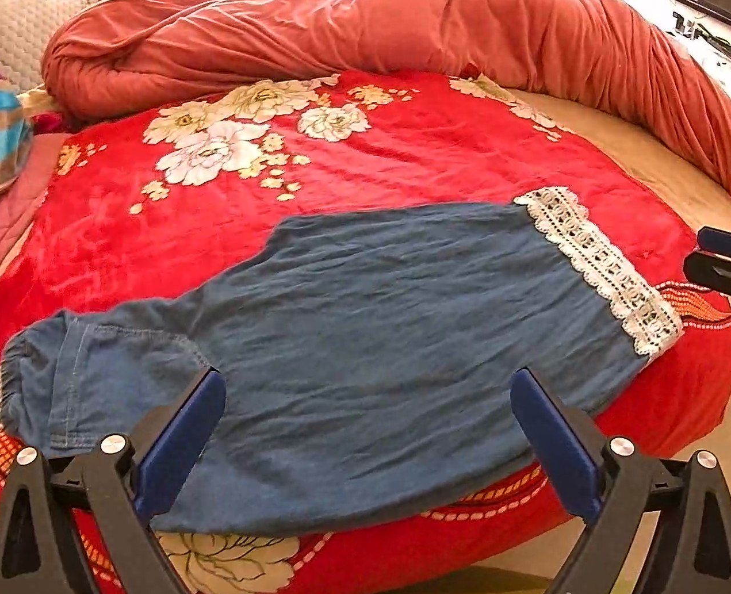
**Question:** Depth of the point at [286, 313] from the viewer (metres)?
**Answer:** About 0.236 metres

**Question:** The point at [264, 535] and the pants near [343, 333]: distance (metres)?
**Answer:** About 0.135 metres

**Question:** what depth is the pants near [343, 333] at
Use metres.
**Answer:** About 0.230 metres

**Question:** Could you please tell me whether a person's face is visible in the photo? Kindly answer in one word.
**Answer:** No

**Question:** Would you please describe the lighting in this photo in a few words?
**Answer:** Bright, warm indoor lighting

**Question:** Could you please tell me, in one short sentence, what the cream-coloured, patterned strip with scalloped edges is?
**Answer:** It is a lace trim on the end of a garment.

